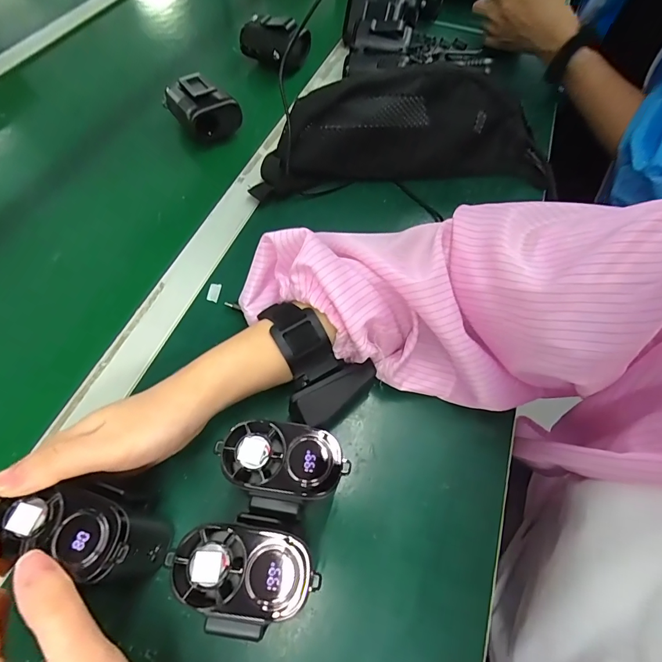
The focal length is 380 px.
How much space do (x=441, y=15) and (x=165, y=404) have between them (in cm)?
74.5

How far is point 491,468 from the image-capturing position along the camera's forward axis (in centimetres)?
28.7

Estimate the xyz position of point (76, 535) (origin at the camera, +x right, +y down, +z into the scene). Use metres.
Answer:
(-0.124, 0.100, 0.188)

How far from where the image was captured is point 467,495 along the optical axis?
0.278 meters

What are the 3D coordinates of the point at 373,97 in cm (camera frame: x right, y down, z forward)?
(4.5, -24.5, 40.3)

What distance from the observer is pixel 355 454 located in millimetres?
291

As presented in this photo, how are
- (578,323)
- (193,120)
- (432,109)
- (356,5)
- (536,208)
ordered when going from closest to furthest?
(578,323), (536,208), (432,109), (193,120), (356,5)

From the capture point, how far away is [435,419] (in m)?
0.307

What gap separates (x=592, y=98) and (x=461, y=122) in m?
0.216

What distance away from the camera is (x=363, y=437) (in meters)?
0.298

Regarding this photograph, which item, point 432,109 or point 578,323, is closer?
point 578,323

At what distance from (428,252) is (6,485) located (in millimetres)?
280

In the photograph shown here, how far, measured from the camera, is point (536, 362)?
0.241 metres

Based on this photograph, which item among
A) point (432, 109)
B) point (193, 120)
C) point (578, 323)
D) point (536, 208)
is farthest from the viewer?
point (193, 120)

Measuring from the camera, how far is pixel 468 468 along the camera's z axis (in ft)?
0.945

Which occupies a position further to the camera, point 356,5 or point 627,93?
point 356,5

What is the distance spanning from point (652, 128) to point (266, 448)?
50.6 centimetres

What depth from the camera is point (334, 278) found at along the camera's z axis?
261 millimetres

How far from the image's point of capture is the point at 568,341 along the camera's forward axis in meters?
0.220

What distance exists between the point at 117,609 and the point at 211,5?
1128 millimetres

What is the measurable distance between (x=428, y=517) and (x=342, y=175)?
353 mm

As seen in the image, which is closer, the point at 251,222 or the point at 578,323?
the point at 578,323

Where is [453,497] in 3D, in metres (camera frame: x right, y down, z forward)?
(0.089, 0.121, 0.278)
